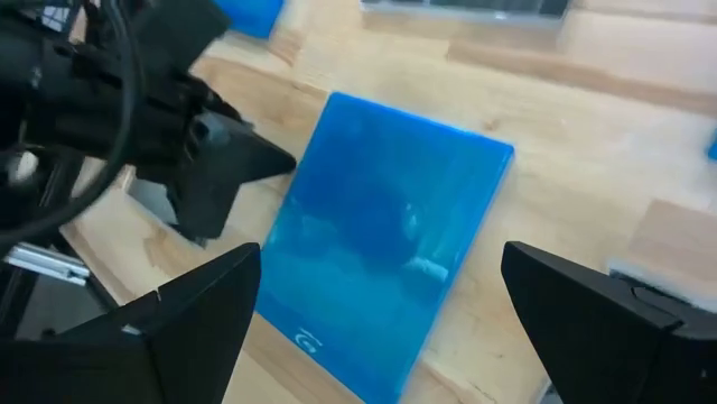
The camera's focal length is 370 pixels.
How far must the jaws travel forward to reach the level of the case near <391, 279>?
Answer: 3.9 inches
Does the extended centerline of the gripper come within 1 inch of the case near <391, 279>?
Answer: no
